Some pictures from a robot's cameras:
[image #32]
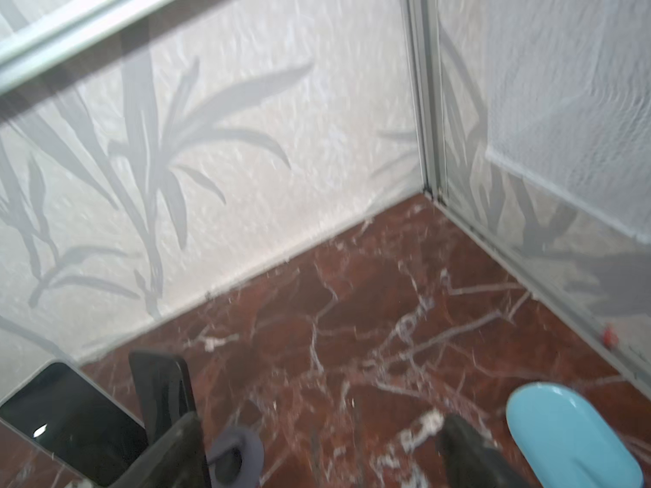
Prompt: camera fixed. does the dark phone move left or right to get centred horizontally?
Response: right

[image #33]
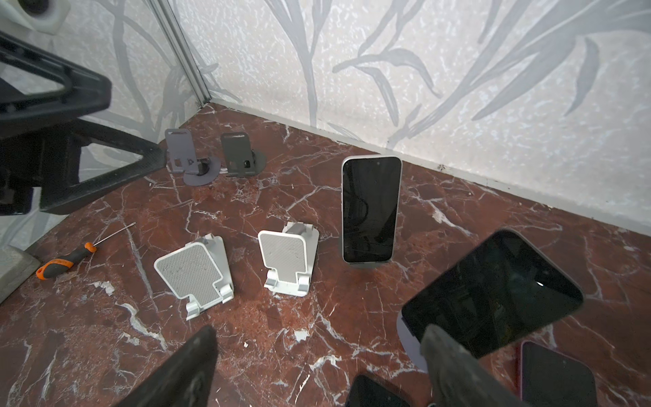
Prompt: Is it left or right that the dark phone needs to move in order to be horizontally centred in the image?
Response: left

